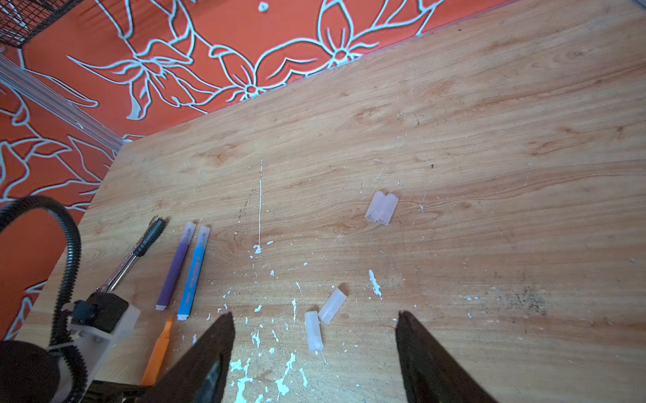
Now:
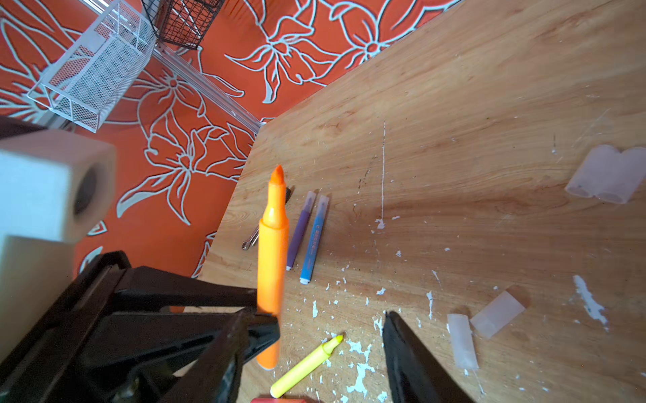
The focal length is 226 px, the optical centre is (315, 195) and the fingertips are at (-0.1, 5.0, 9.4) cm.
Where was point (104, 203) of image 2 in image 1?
out of view
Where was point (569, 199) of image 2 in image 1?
[367, 222]
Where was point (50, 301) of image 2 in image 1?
out of view
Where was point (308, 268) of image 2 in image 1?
[187, 302]
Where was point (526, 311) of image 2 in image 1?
[347, 298]
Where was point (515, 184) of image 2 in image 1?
[343, 213]
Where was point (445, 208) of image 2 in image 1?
[304, 232]
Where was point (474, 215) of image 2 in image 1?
[322, 236]
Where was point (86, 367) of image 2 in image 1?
out of view
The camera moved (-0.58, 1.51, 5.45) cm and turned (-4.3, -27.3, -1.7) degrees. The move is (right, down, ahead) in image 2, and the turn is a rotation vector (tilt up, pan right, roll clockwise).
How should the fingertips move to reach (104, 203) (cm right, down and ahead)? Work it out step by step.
Match in image 1: out of view, so can't triangulate
Estimated depth: about 9.6 cm
Right of the camera = (x - centre x) * depth / focal length = (104 - 315) * 9.6 / 226 = -9.0 cm
Down from the camera = (y - centre y) * depth / focal length = (203 - 195) * 9.6 / 226 = 0.3 cm
From the fingertips = (right, down, depth) - fingertips = (-9.0, 0.3, 9.6) - (-0.1, 5.0, 9.4) = (-8.9, -4.7, 0.2) cm
Is that point where the fingertips would close? no
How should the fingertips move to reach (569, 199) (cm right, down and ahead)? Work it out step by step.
Match in image 1: (367, 222)
Lens distortion: small
With the camera's turn undone = (367, 222) rotated by (4.3, 27.3, 1.7) degrees = (504, 213)
Shift in x = 504 - 569 = -65 px
Pixels from centre = 504 - 315 = 189 px
Depth = (focal length * move right - pixels from centre * move ahead) / shift = (226 * (-0.58) - 189 * 5.45) / (-65) = (-131.08 - 1030.05) / (-65) = -1161.13 / (-65) = 17.9 cm
Right of the camera = (x - centre x) * depth / focal length = (569 - 315) * 17.9 / 226 = 20.1 cm
Down from the camera = (y - centre y) * depth / focal length = (199 - 195) * 17.9 / 226 = 0.3 cm
From the fingertips = (right, down, depth) - fingertips = (20.1, 0.3, 17.9) - (-0.1, 5.0, 9.4) = (20.2, -4.7, 8.5) cm
Is that point where the fingertips would close? no
